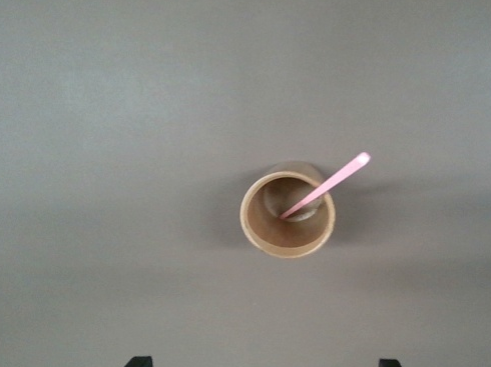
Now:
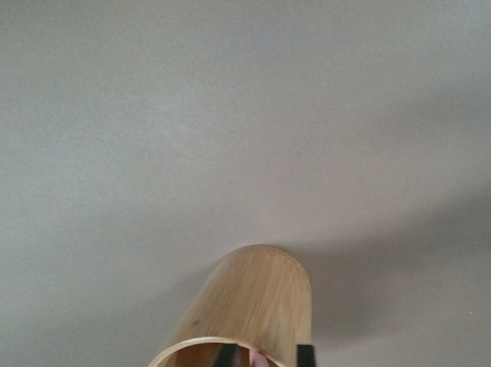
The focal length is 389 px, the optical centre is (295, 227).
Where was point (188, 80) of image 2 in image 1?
[296, 45]
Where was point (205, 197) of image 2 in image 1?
[281, 121]
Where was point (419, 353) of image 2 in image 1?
[381, 263]
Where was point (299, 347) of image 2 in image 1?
on the gripper
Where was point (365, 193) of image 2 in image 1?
[379, 147]
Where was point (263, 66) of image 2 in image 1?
[343, 52]
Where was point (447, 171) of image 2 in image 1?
[430, 148]
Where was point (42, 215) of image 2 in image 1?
[168, 101]
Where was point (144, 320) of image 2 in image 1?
[209, 192]
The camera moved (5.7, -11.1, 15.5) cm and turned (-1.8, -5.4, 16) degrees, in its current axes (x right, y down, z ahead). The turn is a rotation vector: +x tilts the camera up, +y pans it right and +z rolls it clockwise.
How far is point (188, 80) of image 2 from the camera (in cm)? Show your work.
Same point in image 1: (296, 45)
Lens distortion: small
Corrected for the turn = (296, 45) rotated by (1.8, 5.4, -16) degrees = (280, 32)
Parallax in x = 280 - 188 = 92 px
Pixels from centre = 280 - 295 = -15 px
Depth = (focal length * move right - pixels from centre * move ahead) / parallax = (389 * 5.7 - (-15) * 15.5) / 92 = (2217.3 - (-232.5)) / 92 = 2449.8 / 92 = 26.6 cm
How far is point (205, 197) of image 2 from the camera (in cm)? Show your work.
Same point in image 1: (281, 121)
Lens distortion: small
Corrected for the turn = (281, 121) rotated by (1.8, 5.4, -16) degrees = (287, 111)
Parallax in y = 111 - 197 = -86 px
Pixels from centre = 111 - 227 = -116 px
Depth = (focal length * move down - pixels from centre * move ahead) / parallax = (389 * (-11.1) - (-116) * 15.5) / (-86) = (-4317.9 - (-1798)) / (-86) = -2519.9 / (-86) = 29.3 cm
